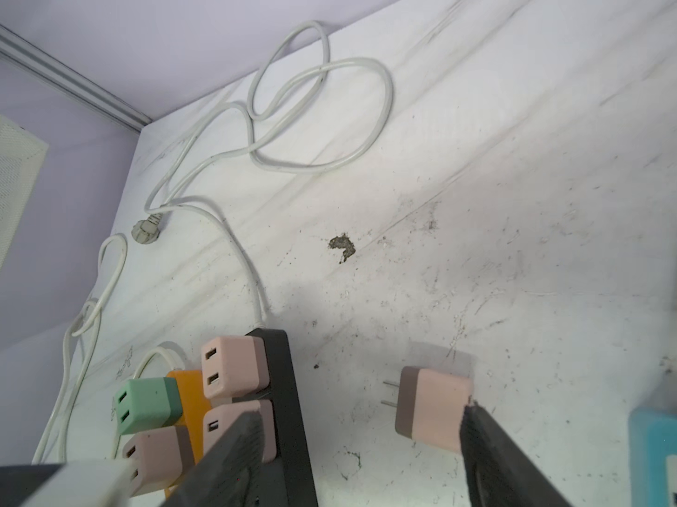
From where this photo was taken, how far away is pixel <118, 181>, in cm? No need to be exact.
About 66 cm from the camera.
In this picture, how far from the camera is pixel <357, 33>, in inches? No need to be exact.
15 in from the camera.
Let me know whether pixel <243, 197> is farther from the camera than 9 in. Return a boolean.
true
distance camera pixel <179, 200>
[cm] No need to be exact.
Estimated at 50 cm.
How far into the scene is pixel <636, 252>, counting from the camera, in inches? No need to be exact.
About 7 in.
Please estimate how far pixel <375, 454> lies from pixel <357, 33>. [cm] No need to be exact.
They're about 42 cm apart.
